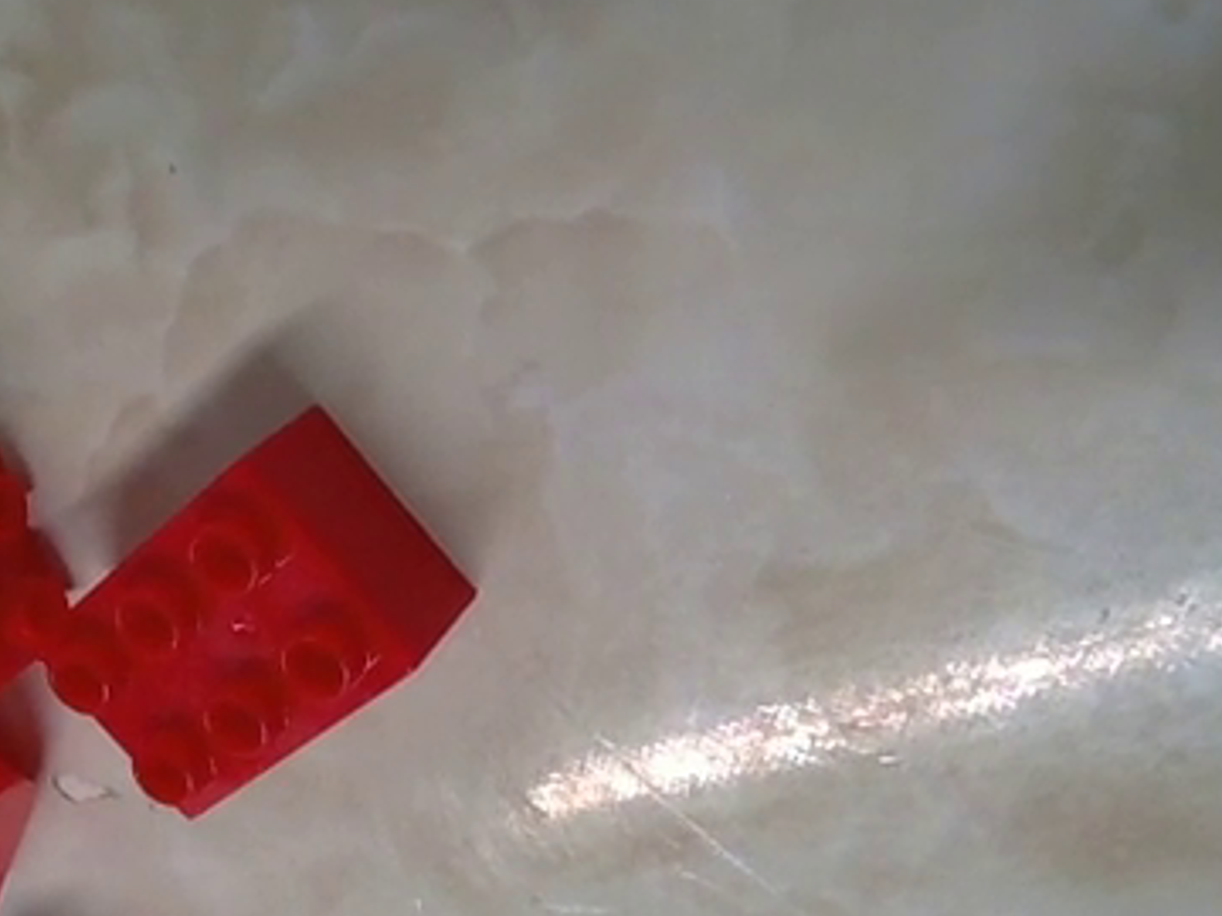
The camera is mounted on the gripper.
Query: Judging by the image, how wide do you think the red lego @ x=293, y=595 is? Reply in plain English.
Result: Side to side, the width of the red lego @ x=293, y=595 is about 31 mm.
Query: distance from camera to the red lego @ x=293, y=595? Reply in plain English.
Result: From the lens, the red lego @ x=293, y=595 is about 156 mm away.
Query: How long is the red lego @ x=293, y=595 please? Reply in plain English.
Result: In the real world, the longest dimension of the red lego @ x=293, y=595 is about 49 mm.
